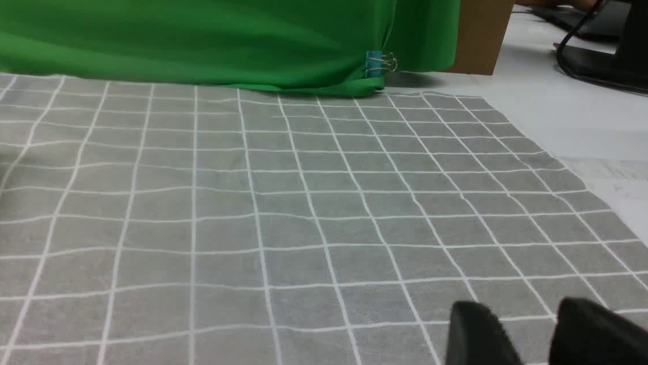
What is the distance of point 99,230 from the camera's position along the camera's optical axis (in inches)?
13.90

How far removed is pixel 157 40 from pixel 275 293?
0.391 metres

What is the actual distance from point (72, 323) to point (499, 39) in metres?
0.656

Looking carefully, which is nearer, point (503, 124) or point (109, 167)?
point (109, 167)

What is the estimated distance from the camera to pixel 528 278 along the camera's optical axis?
0.354 meters

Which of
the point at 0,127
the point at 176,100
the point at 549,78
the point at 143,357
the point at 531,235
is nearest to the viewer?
the point at 143,357

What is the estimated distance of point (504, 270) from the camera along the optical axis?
36.0 centimetres

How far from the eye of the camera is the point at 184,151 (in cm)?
46.6

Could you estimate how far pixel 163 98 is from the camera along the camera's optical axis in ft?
1.843

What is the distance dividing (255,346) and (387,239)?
13.9 cm

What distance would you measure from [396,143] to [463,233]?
0.156 m

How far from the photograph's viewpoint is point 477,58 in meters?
0.749

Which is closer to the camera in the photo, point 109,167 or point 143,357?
point 143,357

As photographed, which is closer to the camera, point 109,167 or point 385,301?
point 385,301

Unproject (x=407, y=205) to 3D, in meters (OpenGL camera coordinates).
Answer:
(0.068, -0.019, -0.424)

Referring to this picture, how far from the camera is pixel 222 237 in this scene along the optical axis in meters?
0.361

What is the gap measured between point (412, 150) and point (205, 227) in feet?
0.773

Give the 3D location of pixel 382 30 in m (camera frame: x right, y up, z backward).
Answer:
(0.069, 0.180, -0.623)

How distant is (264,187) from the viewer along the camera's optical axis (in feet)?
1.397

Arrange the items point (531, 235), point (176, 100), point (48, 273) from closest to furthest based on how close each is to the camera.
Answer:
point (48, 273) < point (531, 235) < point (176, 100)

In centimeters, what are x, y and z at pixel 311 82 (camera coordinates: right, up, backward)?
(-1.4, 12.0, -63.0)

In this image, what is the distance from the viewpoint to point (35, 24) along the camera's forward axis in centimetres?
57.1

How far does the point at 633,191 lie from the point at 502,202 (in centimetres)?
14.2
